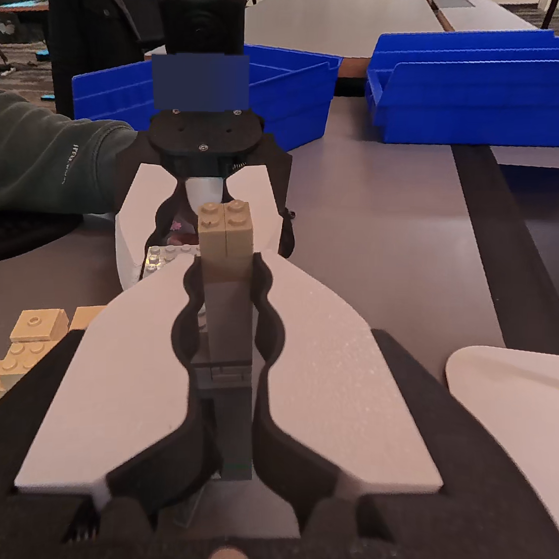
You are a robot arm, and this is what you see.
Prompt: What's the camera depth reading for the spot at pixel <30, 351>? Measure in mm. Use a full sentence.
Response: The distance between the lens and the spot at pixel <30, 351> is 150 millimetres.

Prompt: Would you say the spot at pixel <454, 78> or the spot at pixel <451, 334> is farther from the camera? Use a full sentence.
Response: Between the spot at pixel <454, 78> and the spot at pixel <451, 334>, the more distant from the lens is the spot at pixel <454, 78>.

Prompt: I want to know how far the spot at pixel <480, 252> is from the camera. Measure in mm. Use a full sentence.
Response: Relative to the camera, the spot at pixel <480, 252> sits at a depth of 385 millimetres.

Prompt: What is the depth value of the spot at pixel <407, 442>? Measure in mm. Use a full sentence.
Response: The distance between the camera and the spot at pixel <407, 442> comes out to 72 millimetres.

Prompt: In terms of distance from the camera, by what margin does the spot at pixel <198, 514> exceed the spot at pixel <131, 349>? Measure in mm. Use a full sentence.
Response: The additional distance from the camera to the spot at pixel <198, 514>, beyond the spot at pixel <131, 349>, is 111 millimetres.

